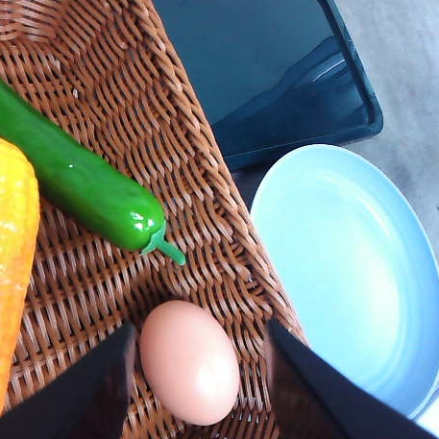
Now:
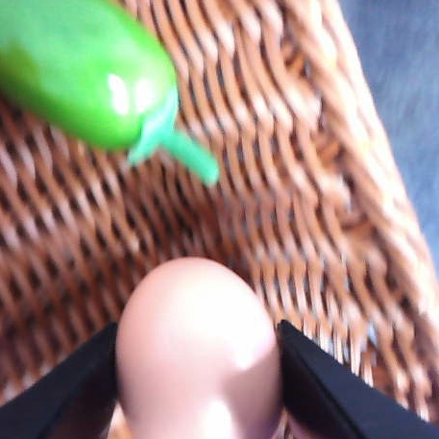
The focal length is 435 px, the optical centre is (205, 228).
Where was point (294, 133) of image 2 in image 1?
[221, 243]
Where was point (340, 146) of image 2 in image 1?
[243, 248]
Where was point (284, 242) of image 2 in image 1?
[220, 304]
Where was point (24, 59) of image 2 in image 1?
[100, 205]
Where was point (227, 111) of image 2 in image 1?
[188, 233]
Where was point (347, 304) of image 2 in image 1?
[255, 338]
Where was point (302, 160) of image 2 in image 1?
[226, 257]
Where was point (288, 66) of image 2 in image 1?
[216, 212]
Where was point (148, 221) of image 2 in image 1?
[142, 296]
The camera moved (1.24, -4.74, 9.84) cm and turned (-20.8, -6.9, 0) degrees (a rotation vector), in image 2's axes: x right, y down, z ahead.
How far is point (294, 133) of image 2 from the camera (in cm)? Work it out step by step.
In image 1: (221, 243)
Lens distortion: small
Corrected for the turn = (221, 243) rotated by (20.8, 6.9, 0) degrees = (277, 79)
Parallax in y = 79 − 133 = -54 px
Pixels from centre = 79 − 228 = -149 px
Depth = (focal length × move down − pixels from centre × move ahead) / parallax = (435 × (-4.74) − (-149) × 9.84) / (-54) = (-2061.9 − (-1466.16)) / (-54) = -595.74 / (-54) = 11.0 cm
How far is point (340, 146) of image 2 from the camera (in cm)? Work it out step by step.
In image 1: (243, 248)
Lens distortion: small
Corrected for the turn = (243, 248) rotated by (20.8, 6.9, 0) degrees = (301, 84)
Parallax in y = 84 − 146 = -62 px
Pixels from centre = 84 − 228 = -144 px
Depth = (focal length × move down − pixels from centre × move ahead) / parallax = (435 × (-4.74) − (-144) × 9.84) / (-62) = (-2061.9 − (-1416.96)) / (-62) = -644.94 / (-62) = 10.4 cm
